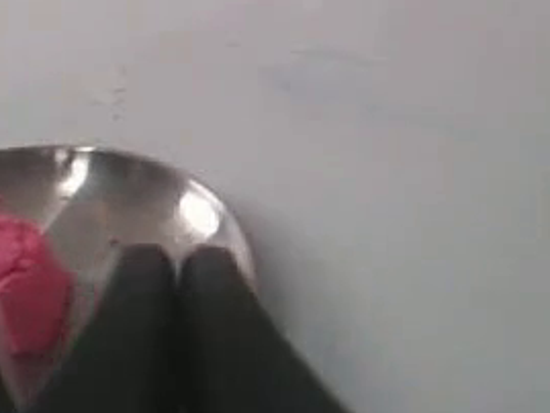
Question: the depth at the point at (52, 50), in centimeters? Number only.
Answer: 71.8

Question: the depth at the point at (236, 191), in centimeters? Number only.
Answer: 53.4

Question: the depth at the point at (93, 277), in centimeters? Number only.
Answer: 48.3

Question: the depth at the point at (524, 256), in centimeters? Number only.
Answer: 46.7

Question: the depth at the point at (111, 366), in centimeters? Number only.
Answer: 8.7

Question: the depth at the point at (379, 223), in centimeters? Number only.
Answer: 49.7

